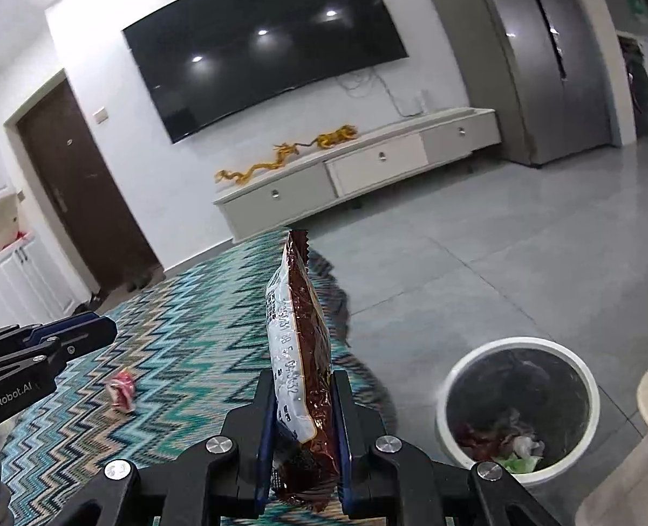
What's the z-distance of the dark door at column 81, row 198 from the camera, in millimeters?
The dark door at column 81, row 198 sits about 2320mm away.
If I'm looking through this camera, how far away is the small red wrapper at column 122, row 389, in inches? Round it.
It's 13in away.
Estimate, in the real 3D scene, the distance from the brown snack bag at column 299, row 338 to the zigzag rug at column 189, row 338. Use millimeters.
345mm
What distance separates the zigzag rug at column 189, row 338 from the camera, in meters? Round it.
Maybe 0.40m.
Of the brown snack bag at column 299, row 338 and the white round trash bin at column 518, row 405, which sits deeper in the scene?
I'd go with the white round trash bin.
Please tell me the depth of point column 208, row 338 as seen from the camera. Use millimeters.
Somewhere near 387mm.
